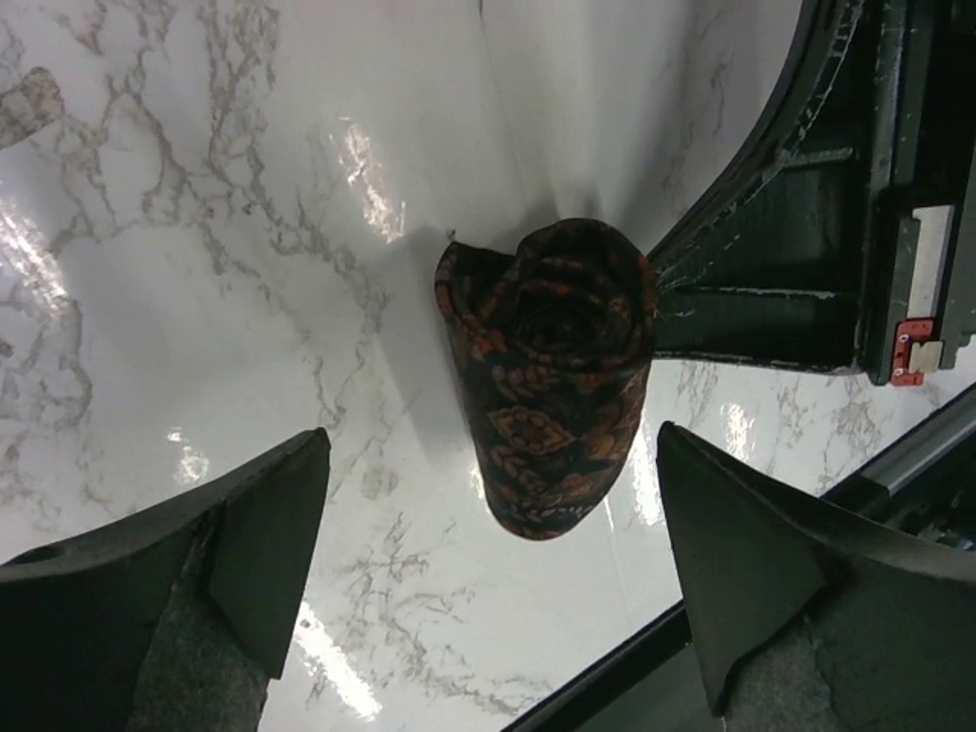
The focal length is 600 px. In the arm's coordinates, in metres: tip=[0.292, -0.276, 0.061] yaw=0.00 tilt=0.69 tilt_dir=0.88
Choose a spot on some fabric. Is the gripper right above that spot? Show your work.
Fabric: pixel (551, 324)
Where the gripper would land: (462, 416)
Gap right in the image ≈ 0.025 m
Gap up in the image ≈ 0.024 m
Image right, in the arm's axes = (cos(yaw), sin(yaw)) = (cos(0.00), sin(0.00)) = (1.000, 0.000)
Image up, in the arm's axes = (-sin(yaw), cos(yaw)) = (0.000, 1.000)
Move = gap right × image right + gap up × image up = 0.025 × (1.000, 0.000) + 0.024 × (0.000, 1.000) = (0.025, 0.024) m
Goal = tip + move = (0.292, -0.276) + (0.025, 0.024) = (0.317, -0.252) m
Length of the move = √(0.025² + 0.024²) = 0.035 m
Lined up (within 0.02 m)? 0.035 ≥ 0.02, so no
